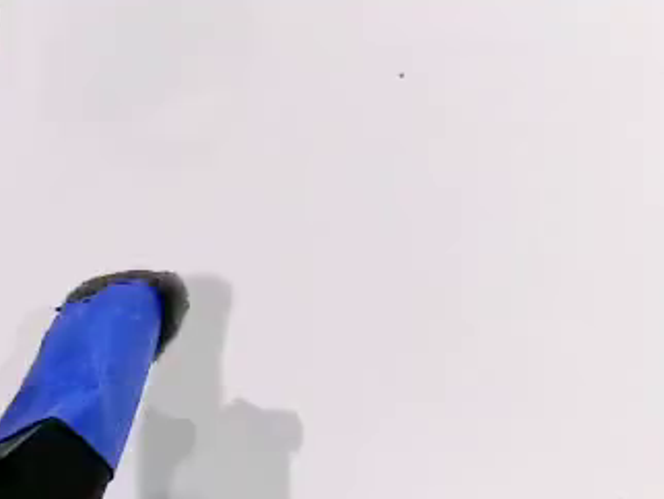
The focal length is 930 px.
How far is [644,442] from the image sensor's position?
0.126m

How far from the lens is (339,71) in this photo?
5.89 inches

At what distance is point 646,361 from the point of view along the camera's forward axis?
12.7 centimetres

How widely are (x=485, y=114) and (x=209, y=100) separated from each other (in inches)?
1.89

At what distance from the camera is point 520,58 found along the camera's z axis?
13.8 cm

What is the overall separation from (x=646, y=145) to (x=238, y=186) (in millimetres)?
62

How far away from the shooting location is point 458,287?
0.137 m

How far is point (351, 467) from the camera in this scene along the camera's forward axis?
0.140 m

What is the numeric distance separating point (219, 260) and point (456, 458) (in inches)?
1.91

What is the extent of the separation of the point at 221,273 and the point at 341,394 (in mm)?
28

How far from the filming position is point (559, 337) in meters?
0.131

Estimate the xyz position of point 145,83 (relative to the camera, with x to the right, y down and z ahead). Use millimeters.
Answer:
(-34, -30, 165)

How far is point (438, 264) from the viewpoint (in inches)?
5.47

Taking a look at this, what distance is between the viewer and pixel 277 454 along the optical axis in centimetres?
14.5

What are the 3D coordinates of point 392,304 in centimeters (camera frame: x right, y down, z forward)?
(0.9, 0.8, 14.1)

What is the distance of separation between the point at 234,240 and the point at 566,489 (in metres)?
0.061

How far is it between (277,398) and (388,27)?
6.1cm

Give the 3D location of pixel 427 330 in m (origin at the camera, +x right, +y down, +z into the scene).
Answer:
(0.014, 0.012, 0.138)
